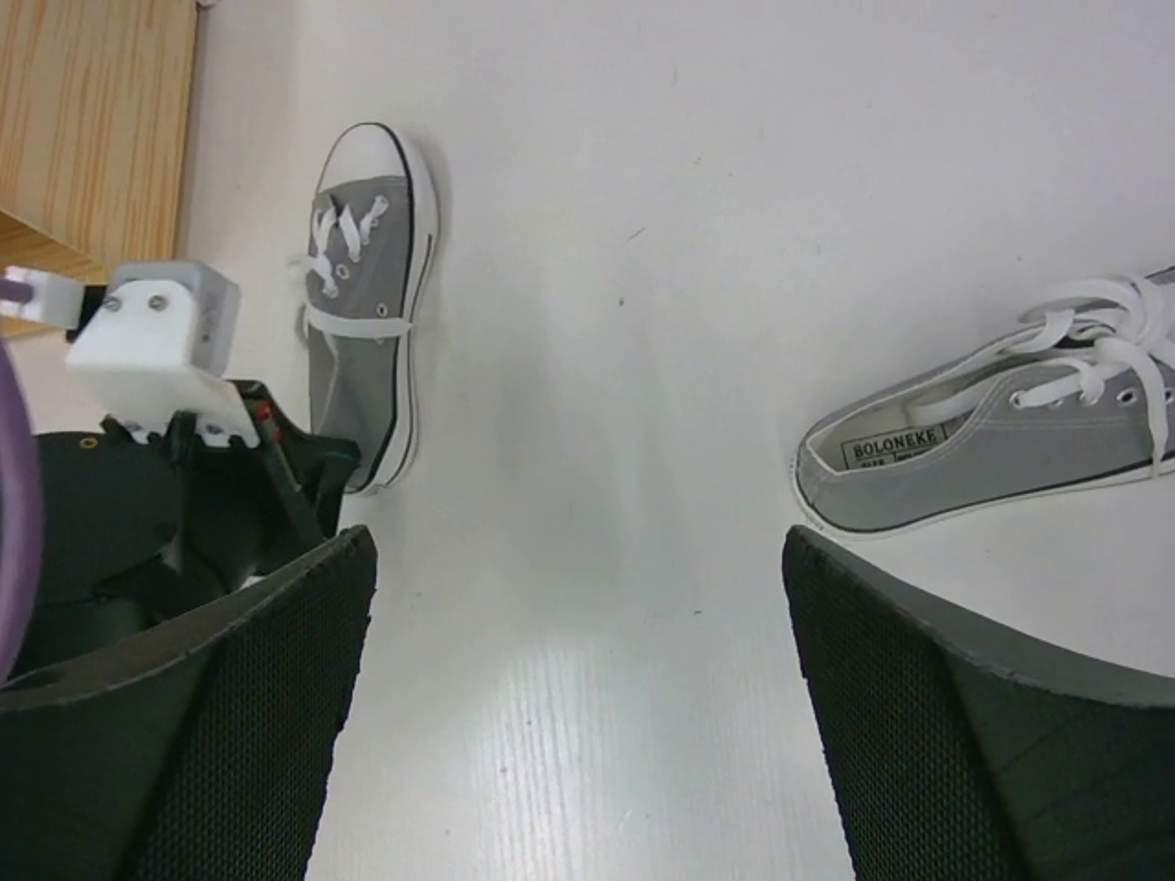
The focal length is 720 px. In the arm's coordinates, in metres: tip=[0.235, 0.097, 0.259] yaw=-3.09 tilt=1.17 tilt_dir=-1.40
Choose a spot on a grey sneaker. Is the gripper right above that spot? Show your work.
Grey sneaker: pixel (373, 221)
Where the gripper would land: (709, 610)
Error right in the image: about -0.196 m
Error up in the image: about 0.249 m
Image right, in the arm's axes = (cos(yaw), sin(yaw)) = (cos(-3.09), sin(-3.09)) = (-0.999, -0.052)
Image up, in the arm's axes = (-sin(yaw), cos(yaw)) = (0.052, -0.999)
Move = error right * image right + error up * image up = -0.196 * (-0.999, -0.052) + 0.249 * (0.052, -0.999) = (0.209, -0.239) m
New position = tip + move = (0.235, 0.097) + (0.209, -0.239) = (0.444, -0.142) m
Length of the move = sqrt(0.209^2 + (-0.239)^2) = 0.317 m
Lined up (within 0.02 m)? 0.317 >= 0.02, so no
